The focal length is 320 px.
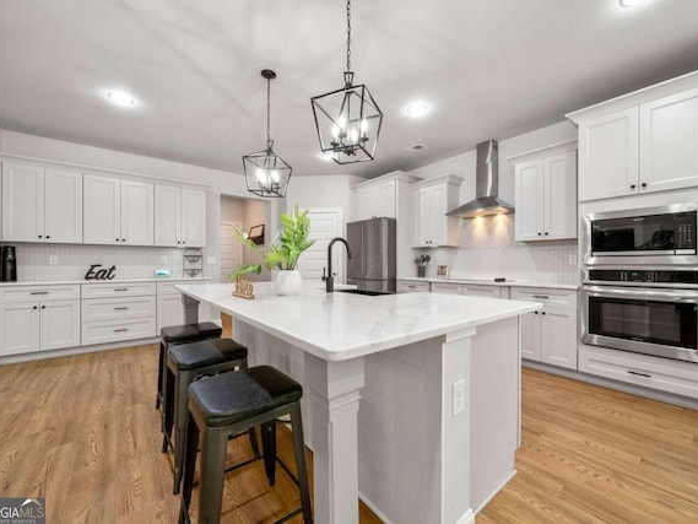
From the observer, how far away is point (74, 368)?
3.52 metres

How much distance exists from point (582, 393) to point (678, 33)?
282 centimetres

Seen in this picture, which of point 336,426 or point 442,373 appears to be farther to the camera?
point 442,373

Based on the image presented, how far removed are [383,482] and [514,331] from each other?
97cm

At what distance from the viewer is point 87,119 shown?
364 cm

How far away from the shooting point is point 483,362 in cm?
143

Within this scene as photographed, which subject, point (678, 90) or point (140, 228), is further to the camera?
point (140, 228)

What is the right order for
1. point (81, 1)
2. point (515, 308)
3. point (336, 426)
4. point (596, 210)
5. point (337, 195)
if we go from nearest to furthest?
point (336, 426)
point (515, 308)
point (81, 1)
point (596, 210)
point (337, 195)

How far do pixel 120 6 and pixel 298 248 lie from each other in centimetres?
187

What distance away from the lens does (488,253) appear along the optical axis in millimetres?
4333

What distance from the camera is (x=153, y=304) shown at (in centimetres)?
451

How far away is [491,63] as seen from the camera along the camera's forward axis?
254 cm

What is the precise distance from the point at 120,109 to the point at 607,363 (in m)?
5.35

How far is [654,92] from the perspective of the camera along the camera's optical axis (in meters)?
2.45

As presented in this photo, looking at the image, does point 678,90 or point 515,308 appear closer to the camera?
point 515,308

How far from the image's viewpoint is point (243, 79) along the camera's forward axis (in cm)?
280

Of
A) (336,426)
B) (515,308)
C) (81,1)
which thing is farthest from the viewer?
(81,1)

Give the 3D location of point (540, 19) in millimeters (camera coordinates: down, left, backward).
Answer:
(-1614, -1275, -2060)

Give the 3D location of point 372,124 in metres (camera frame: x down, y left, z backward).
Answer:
(-1.61, -0.28, -3.71)

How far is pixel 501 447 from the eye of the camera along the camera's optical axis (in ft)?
5.14

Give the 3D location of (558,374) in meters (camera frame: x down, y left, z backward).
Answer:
(1.15, -2.14, -3.15)

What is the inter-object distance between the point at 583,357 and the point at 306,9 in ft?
11.9

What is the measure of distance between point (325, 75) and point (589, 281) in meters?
3.01
